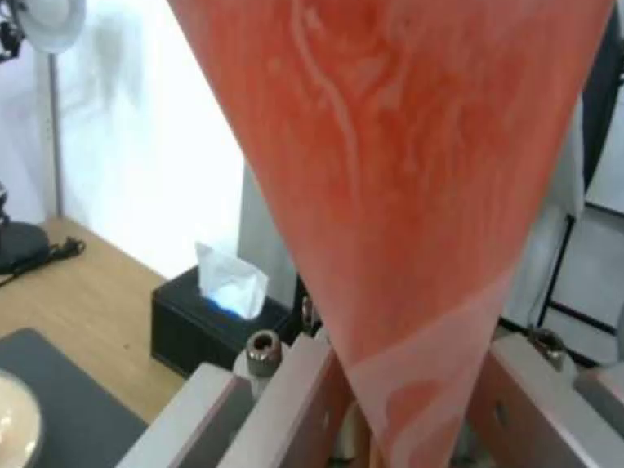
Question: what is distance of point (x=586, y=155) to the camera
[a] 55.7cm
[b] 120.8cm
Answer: [b] 120.8cm

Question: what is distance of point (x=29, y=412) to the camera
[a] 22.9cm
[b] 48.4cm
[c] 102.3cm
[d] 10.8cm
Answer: [b] 48.4cm

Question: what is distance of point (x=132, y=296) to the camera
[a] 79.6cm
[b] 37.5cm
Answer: [a] 79.6cm

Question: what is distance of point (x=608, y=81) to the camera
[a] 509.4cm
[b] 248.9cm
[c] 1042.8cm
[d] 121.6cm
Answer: [d] 121.6cm

